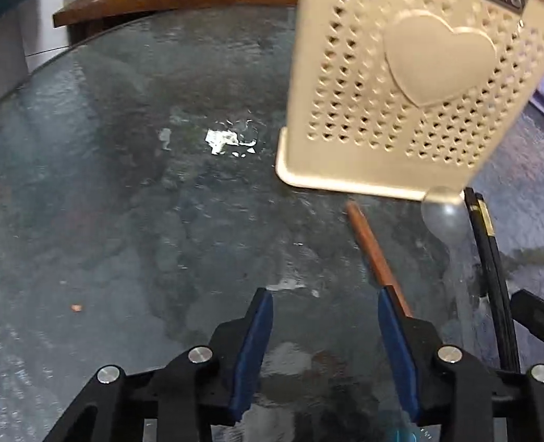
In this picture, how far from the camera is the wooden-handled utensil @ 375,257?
Close to 6.6 inches.
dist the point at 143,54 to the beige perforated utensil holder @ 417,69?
roughly 12.8 inches
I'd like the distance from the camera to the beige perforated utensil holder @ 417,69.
It's roughly 5.0 inches from the lens.
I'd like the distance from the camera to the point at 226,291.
It's 6.2 inches away.
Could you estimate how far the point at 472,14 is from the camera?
Its depth is about 3.9 inches.
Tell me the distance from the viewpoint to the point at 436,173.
7.2 inches.
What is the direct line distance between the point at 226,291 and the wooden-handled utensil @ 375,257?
Approximately 3.2 inches.
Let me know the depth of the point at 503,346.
Around 5.2 inches.
